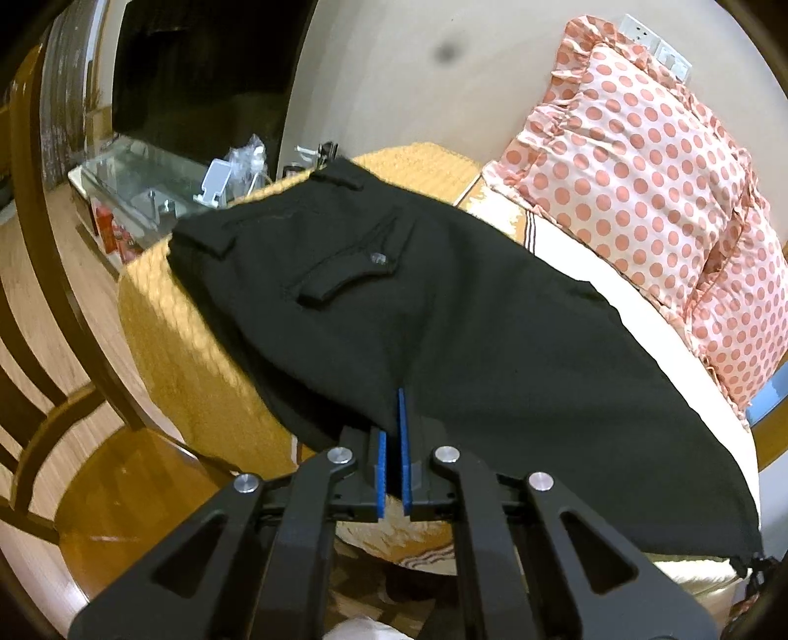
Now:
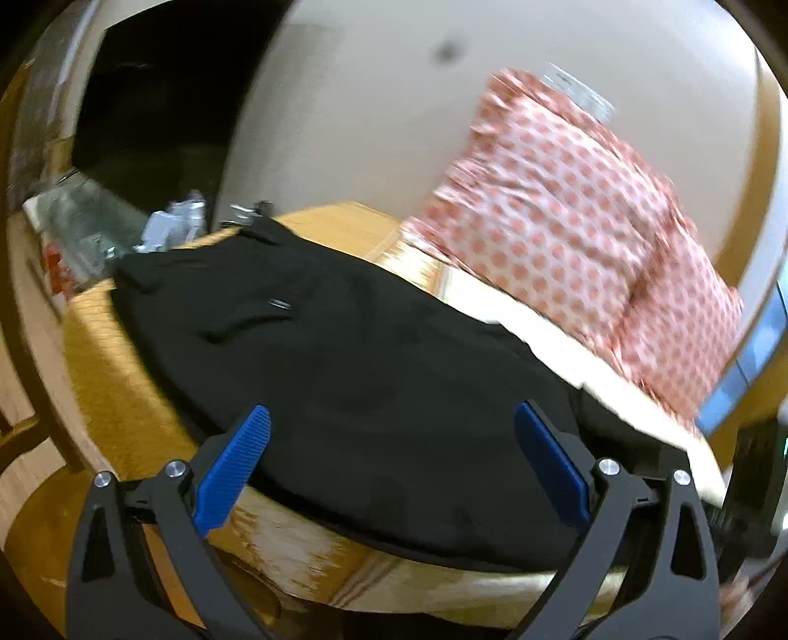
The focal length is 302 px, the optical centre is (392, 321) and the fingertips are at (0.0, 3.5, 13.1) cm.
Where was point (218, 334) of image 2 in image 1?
[318, 298]
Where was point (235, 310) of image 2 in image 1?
[330, 267]
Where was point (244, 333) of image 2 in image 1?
[343, 294]
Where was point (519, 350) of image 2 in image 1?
[610, 315]
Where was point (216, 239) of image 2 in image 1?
[286, 185]
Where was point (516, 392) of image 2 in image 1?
[612, 358]
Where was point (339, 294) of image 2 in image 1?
[437, 244]
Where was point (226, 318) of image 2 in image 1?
[323, 278]
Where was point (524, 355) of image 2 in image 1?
[614, 321]
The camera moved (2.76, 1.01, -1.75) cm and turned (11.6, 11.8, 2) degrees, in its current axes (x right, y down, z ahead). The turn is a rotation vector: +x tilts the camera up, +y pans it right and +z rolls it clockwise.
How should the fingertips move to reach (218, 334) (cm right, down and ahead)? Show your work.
In image 1: (318, 298)
Lens distortion: too large to triangulate
Depth: about 13.5 cm
Right of the camera: about -8.8 cm
Down from the camera: about 0.7 cm
Offset = (right, down, depth) - fingertips = (-8.8, 0.7, 13.5) - (0.0, 3.5, 13.1) = (-8.8, -2.8, 0.4) cm
Would closing now pinch that exact spot? no
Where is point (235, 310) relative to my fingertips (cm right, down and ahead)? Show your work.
In image 1: (330, 267)
Lens distortion: too large to triangulate
Depth: about 15.6 cm
Right of the camera: about -9.0 cm
Down from the camera: about -0.6 cm
Offset = (right, down, depth) - fingertips = (-9.0, -0.6, 15.6) - (0.0, 3.5, 13.1) = (-9.0, -4.1, 2.5) cm
Would closing now pinch that exact spot? no
